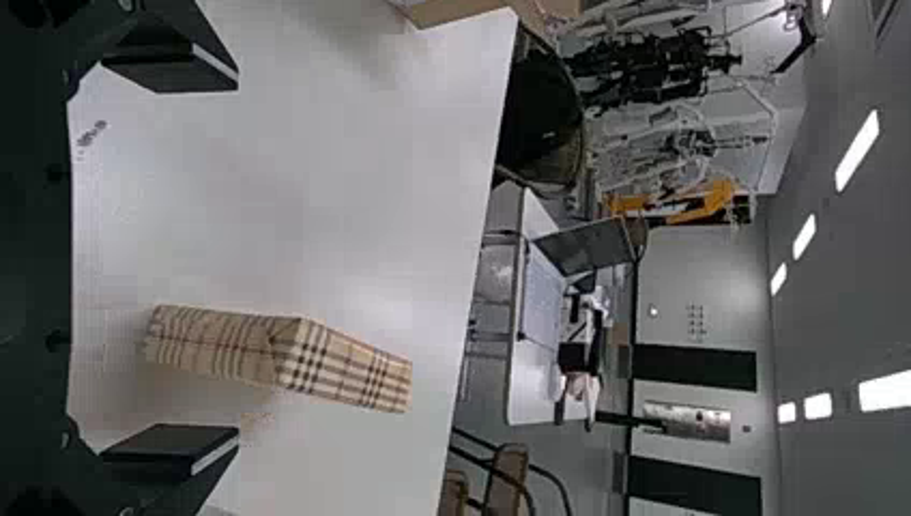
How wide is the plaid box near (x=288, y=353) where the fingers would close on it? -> About 2.8 centimeters.
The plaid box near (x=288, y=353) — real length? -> Estimated 14.4 centimeters.
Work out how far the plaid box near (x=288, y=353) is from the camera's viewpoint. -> Roughly 19.8 centimeters.
